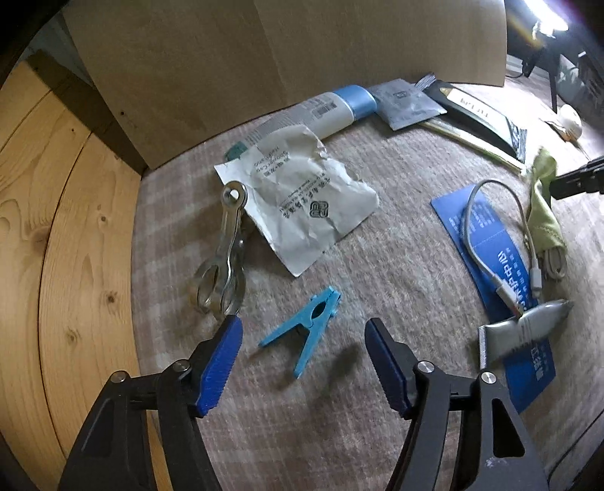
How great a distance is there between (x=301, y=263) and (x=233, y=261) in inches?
1.66

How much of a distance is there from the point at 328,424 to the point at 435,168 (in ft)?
0.65

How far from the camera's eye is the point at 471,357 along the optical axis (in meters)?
0.10

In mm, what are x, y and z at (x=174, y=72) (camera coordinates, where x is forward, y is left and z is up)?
(143, 118, 170)

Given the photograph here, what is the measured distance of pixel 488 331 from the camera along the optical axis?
10.0 cm

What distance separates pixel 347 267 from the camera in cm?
14.0

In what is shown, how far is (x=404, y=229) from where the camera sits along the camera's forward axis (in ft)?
0.47

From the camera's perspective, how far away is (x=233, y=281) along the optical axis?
0.453ft

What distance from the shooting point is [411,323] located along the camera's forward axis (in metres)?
0.12

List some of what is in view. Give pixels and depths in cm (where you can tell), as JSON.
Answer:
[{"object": "blue-capped tube", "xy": [332, 110]}, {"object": "crumpled white packet", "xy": [302, 196], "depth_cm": 14.3}, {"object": "blue clothes peg", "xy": [308, 331], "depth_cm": 12.8}, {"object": "grey tube", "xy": [529, 329]}]

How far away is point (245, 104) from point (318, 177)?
0.464 ft

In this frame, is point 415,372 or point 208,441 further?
point 208,441

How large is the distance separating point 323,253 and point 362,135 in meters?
0.11

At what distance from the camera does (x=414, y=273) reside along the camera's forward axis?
131 mm

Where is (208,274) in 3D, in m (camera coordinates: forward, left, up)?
(0.138, 0.058, -0.013)

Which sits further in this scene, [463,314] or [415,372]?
[463,314]

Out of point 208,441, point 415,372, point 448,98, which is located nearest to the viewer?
point 415,372

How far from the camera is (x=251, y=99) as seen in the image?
19.9cm
